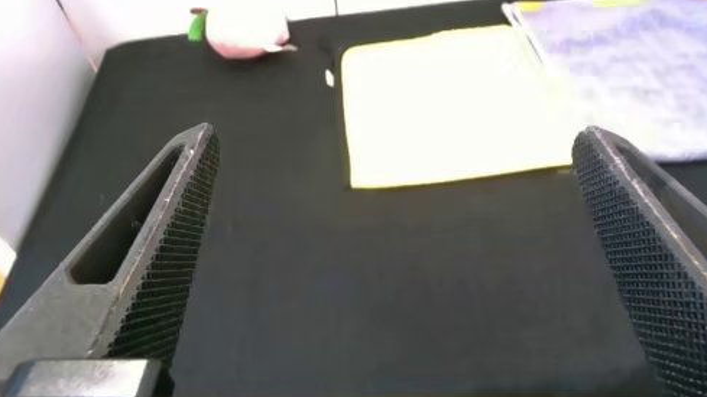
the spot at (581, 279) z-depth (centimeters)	40.5
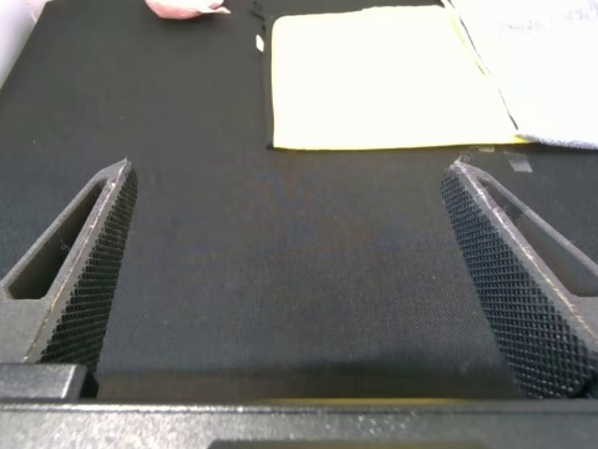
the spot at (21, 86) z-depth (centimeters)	47.3
